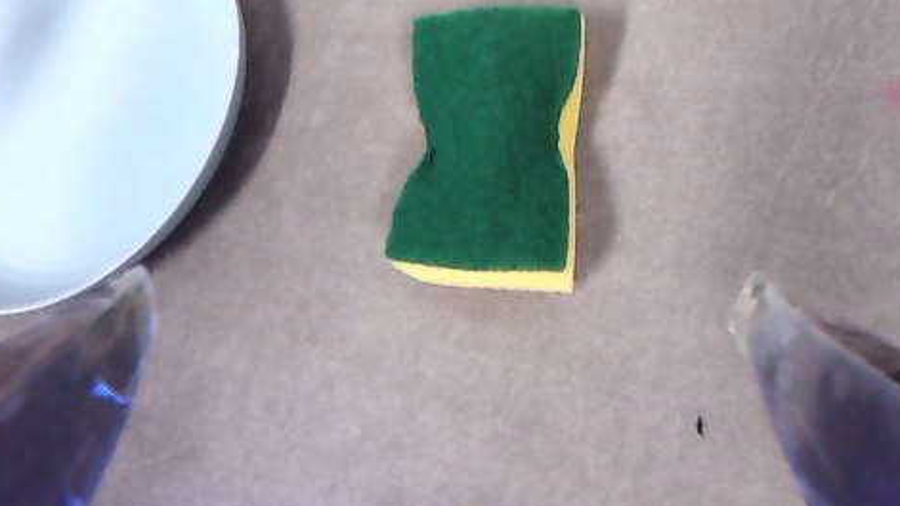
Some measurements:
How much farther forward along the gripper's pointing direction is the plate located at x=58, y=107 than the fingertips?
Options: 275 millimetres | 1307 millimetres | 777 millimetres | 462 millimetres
275 millimetres
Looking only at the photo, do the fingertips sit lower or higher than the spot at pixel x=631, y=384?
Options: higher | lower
higher
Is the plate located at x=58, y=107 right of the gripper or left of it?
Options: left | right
left
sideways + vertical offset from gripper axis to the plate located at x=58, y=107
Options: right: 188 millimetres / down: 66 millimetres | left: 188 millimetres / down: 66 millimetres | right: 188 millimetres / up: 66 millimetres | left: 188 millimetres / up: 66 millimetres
left: 188 millimetres / down: 66 millimetres
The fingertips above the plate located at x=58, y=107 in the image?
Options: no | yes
no
